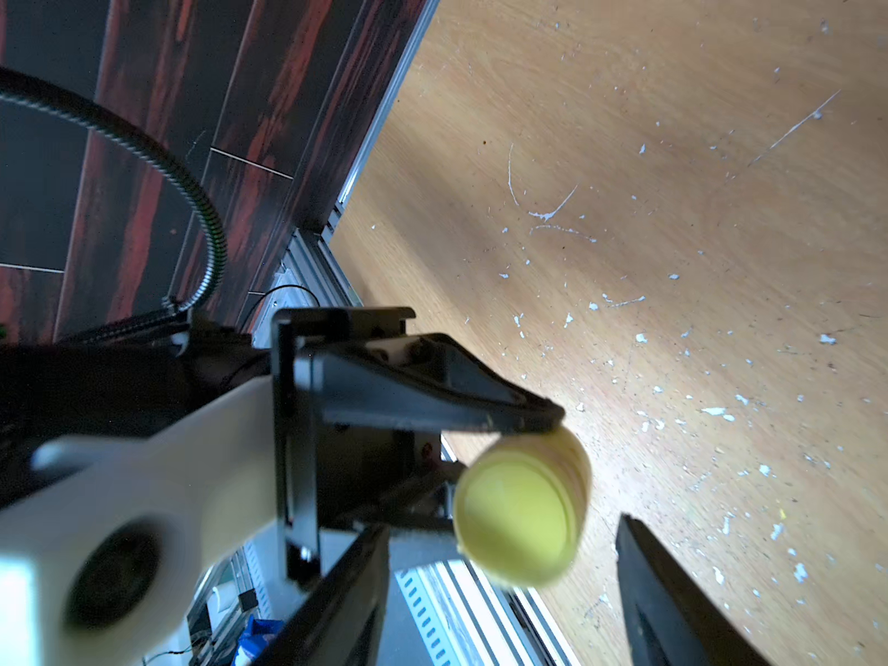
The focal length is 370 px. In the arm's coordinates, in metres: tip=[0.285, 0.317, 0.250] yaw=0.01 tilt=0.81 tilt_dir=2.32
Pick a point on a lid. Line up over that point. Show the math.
Lid: pixel (516, 511)
Spot straight below the gripper: (495, 542)
Error right in the image ≈ 0.006 m
Error up in the image ≈ 0.008 m
Image right, in the arm's axes = (cos(yaw), sin(yaw)) = (cos(0.01), sin(0.01)) = (1.000, 0.010)
Image up, in the arm's axes = (-sin(yaw), cos(yaw)) = (-0.010, 1.000)
Move = error right * image right + error up * image up = 0.006 * (1.000, 0.010) + 0.008 * (-0.010, 1.000) = (0.006, 0.008) m
Target = tip + move = (0.285, 0.317) + (0.006, 0.008) = (0.291, 0.325) m
Length of the move = sqrt(0.006^2 + 0.008^2) = 0.010 m
Lined up already (within 0.02 m)? 0.010 < 0.02, so yes
